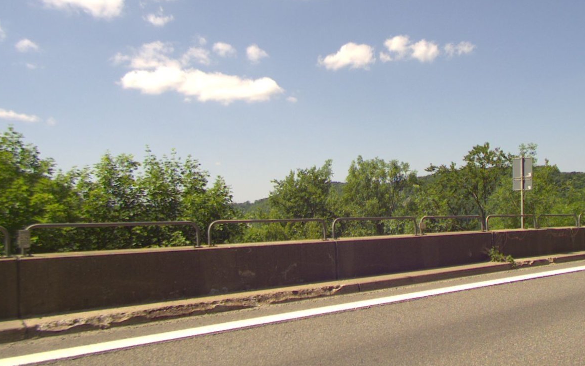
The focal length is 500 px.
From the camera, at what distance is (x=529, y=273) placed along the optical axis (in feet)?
33.7

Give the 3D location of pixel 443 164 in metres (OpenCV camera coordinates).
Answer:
(9.32, -1.09, 29.80)

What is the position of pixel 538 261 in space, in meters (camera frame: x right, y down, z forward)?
(6.21, 1.90, 11.91)

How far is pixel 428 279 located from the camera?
962cm

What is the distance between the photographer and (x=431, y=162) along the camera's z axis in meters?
29.7

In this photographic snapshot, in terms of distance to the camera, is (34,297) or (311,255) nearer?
(34,297)

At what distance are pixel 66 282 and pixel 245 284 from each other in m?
2.57

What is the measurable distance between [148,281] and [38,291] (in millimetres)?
1344

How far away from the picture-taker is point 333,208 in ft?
74.4

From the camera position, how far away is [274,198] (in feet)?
74.5

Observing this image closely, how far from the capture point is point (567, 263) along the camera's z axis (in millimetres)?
12040

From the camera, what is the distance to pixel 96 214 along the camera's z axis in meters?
13.5

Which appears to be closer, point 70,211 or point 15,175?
point 15,175

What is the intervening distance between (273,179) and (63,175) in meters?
11.9

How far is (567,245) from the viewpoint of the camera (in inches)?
549

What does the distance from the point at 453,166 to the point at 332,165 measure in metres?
7.29

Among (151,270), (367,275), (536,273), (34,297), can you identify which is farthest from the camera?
(536,273)

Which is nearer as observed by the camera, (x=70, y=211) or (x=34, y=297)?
(x=34, y=297)

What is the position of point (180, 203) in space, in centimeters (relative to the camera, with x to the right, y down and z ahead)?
(-300, 53, 1406)

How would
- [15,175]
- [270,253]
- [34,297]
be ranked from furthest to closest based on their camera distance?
[15,175] → [270,253] → [34,297]

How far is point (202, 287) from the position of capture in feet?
25.4

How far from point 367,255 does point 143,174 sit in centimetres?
820

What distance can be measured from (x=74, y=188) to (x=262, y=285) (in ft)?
20.3
